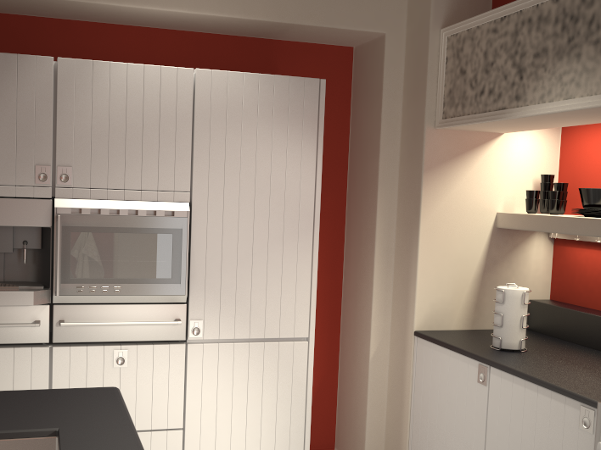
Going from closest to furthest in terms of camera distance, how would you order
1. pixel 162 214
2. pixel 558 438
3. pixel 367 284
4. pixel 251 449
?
pixel 558 438 < pixel 162 214 < pixel 251 449 < pixel 367 284

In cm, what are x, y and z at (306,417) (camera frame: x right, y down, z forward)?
(3, 97, 378)

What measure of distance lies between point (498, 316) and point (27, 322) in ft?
7.10

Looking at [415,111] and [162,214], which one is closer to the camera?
[162,214]

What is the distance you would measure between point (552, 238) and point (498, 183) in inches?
18.2

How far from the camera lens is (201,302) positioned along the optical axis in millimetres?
3559

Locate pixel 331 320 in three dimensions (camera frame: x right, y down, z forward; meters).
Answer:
(0.19, 0.59, 4.59)

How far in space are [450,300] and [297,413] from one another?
1021 millimetres

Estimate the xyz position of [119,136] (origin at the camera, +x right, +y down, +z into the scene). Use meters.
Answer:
(-0.82, -0.40, 3.39)

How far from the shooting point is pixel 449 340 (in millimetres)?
3756

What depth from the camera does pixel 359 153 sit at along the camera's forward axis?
4421 millimetres

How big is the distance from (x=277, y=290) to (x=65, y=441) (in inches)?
72.2

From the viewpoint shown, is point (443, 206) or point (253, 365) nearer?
point (253, 365)

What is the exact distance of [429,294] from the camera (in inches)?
158

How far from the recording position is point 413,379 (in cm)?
398

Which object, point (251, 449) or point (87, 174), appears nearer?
point (87, 174)

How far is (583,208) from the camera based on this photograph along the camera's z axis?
3782mm

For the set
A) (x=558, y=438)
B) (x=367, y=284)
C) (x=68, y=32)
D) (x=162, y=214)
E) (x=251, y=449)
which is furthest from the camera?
(x=367, y=284)

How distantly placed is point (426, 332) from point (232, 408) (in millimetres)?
1085

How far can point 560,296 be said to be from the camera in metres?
4.18

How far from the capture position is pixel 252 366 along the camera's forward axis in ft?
12.0

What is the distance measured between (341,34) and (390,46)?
11.0 inches

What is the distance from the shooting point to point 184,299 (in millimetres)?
3518
